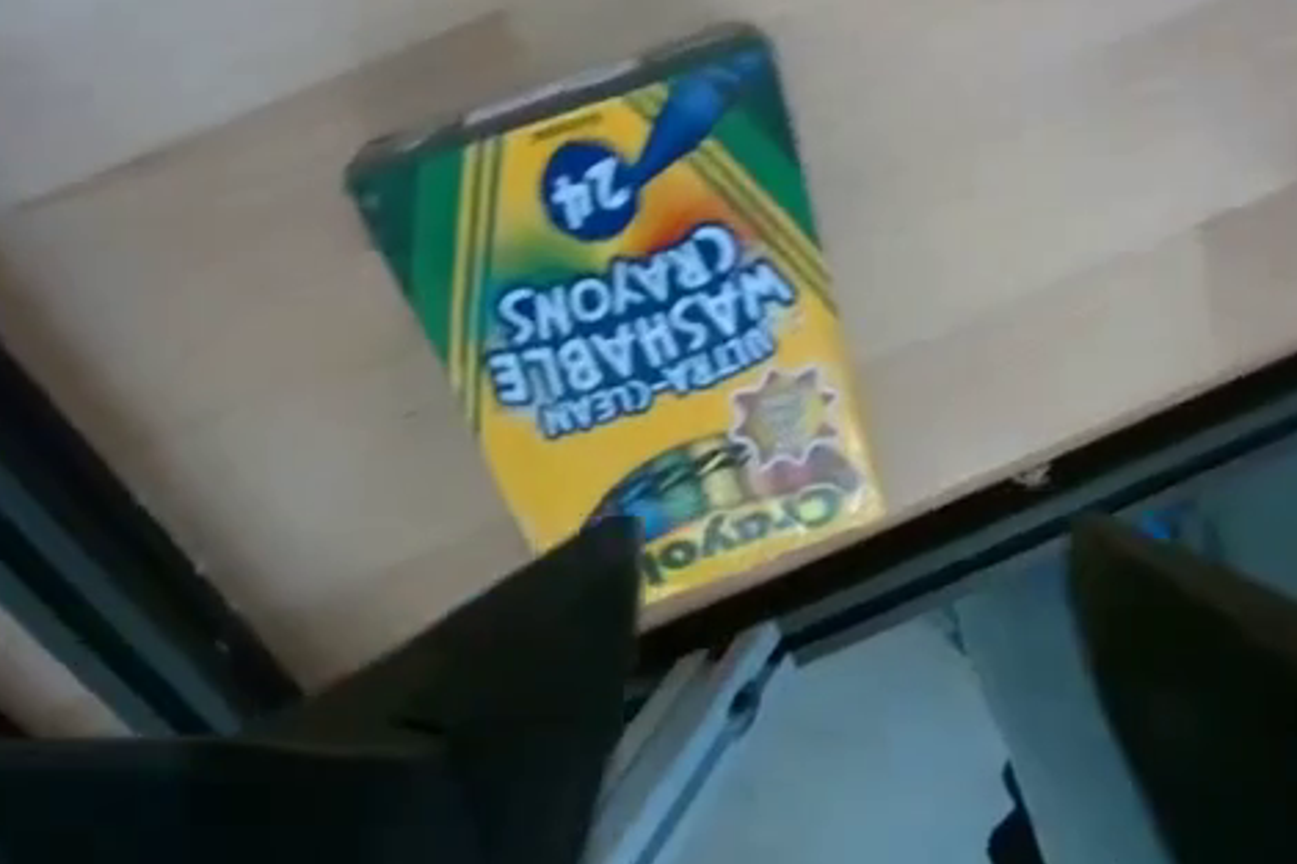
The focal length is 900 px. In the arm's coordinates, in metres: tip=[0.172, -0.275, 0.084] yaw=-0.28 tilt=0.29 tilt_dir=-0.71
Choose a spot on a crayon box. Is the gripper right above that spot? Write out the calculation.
Crayon box: at (633, 313)
Where the gripper would land: (725, 352)
Gap right in the picture ≈ -0.016 m
Gap up in the picture ≈ 0.009 m
Picture right, in the arm's axes = (cos(yaw), sin(yaw)) = (cos(-0.28), sin(-0.28)) = (0.961, -0.276)
Picture up, in the arm's axes = (-sin(yaw), cos(yaw)) = (0.276, 0.961)
Move = gap right × picture right + gap up × picture up = -0.016 × (0.961, -0.276) + 0.009 × (0.276, 0.961) = (-0.013, 0.013) m
Goal = tip + move = (0.172, -0.275) + (-0.013, 0.013) = (0.159, -0.262) m
Length of the move = √((-0.013)² + 0.013²) = 0.018 m
Lined up (within 0.02 m)? 0.018 < 0.02, so yes
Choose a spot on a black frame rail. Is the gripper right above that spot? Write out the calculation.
Black frame rail: at (40, 534)
Where the gripper would land: (725, 352)
Gap right in the picture ≈ -0.131 m
Gap up in the picture ≈ -0.033 m
Picture right, in the arm's axes = (cos(yaw), sin(yaw)) = (cos(-0.28), sin(-0.28)) = (0.961, -0.276)
Picture up, in the arm's axes = (-sin(yaw), cos(yaw)) = (0.276, 0.961)
Move = gap right × picture right + gap up × picture up = -0.131 × (0.961, -0.276) + (-0.033) × (0.276, 0.961) = (-0.135, 0.004) m
Goal = tip + move = (0.172, -0.275) + (-0.135, 0.004) = (0.037, -0.271) m
Length of the move = √((-0.135)² + 0.004²) = 0.135 m
Lined up (within 0.02 m)? 0.135 ≥ 0.02, so no
